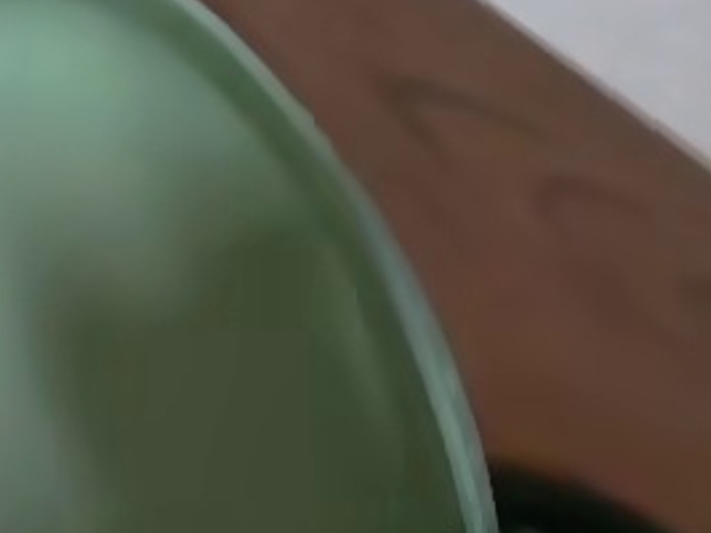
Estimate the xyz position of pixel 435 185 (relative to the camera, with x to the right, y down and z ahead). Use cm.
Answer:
(3.8, -3.7, 40.0)

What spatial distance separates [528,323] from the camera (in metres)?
0.380

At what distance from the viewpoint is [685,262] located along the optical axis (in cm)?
44.7

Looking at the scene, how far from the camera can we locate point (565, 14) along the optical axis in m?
0.480

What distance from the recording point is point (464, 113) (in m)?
0.433

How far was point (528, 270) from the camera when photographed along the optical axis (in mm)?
396

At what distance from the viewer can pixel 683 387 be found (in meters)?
0.400

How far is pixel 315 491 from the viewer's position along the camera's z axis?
0.114m

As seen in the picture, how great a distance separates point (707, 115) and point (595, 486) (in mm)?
256

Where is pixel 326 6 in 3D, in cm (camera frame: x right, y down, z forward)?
(-1.3, -12.6, 43.1)

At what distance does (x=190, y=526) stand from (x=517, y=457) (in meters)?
0.239

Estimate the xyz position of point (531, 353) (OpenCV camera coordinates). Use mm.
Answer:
(78, 38, 373)

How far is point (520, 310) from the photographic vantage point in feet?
1.258

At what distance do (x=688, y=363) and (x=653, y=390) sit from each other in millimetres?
31

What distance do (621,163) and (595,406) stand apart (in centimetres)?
15.6

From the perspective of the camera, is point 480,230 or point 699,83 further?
point 699,83

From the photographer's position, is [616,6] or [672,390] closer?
[672,390]

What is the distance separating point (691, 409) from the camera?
15.58 inches

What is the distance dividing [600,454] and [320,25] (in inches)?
9.38

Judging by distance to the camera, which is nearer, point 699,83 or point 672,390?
point 672,390

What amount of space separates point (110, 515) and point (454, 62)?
358 millimetres
